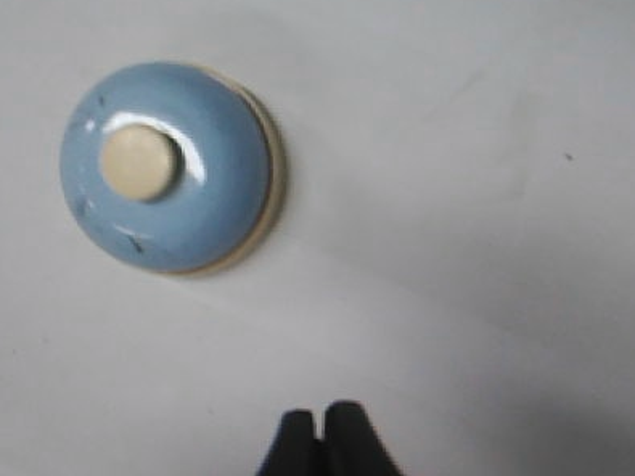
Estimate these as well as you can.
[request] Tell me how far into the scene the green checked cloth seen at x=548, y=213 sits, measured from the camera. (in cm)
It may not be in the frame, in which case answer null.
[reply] null
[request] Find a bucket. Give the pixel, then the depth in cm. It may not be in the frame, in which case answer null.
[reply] null
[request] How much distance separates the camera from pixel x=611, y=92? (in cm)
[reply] I'd say 23.7 cm.
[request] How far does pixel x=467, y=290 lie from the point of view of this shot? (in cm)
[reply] 24.0 cm from the camera.
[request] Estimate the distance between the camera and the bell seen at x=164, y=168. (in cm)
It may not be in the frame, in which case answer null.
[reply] Roughly 20.5 cm from the viewpoint.
